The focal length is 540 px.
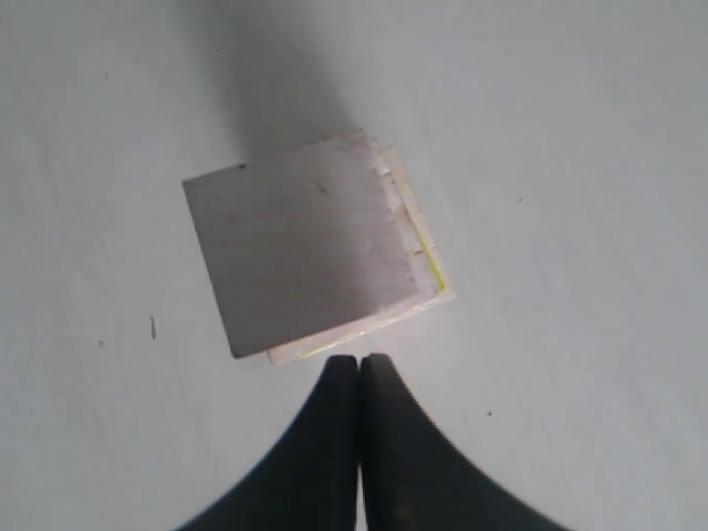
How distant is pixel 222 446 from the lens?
0.329m

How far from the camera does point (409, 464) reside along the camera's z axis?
0.248ft

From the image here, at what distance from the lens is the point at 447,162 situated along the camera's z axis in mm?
347

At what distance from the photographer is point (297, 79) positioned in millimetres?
356

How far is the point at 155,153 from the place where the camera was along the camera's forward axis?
0.353 metres

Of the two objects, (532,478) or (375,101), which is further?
(375,101)

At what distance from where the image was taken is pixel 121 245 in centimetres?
34.7

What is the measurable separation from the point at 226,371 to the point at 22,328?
13.0 centimetres

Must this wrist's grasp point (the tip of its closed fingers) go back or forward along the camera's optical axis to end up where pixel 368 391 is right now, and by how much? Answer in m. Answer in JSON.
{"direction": "back", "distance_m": 0.021}

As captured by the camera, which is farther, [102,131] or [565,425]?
[102,131]

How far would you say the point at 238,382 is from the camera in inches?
13.13

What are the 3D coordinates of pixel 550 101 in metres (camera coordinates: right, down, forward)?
(0.126, -0.091, 0.350)

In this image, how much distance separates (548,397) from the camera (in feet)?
1.071

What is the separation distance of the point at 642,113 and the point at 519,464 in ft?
0.754

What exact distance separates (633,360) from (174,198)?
299mm

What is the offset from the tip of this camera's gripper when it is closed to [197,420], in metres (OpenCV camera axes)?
(-0.095, 0.073, 0.211)

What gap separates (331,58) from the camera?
0.357 metres

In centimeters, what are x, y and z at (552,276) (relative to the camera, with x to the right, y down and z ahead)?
(12.2, 2.0, 33.6)

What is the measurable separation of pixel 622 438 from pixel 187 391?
0.853 ft

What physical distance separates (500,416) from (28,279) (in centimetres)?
30.3

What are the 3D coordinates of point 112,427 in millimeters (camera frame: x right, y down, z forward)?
(-145, 111, 333)

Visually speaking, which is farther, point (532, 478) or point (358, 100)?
point (358, 100)

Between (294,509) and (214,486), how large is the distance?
0.295 metres

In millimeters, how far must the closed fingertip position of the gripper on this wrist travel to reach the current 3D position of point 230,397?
233

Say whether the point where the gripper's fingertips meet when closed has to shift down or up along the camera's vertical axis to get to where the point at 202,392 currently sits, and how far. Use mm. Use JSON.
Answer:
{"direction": "down", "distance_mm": 57}
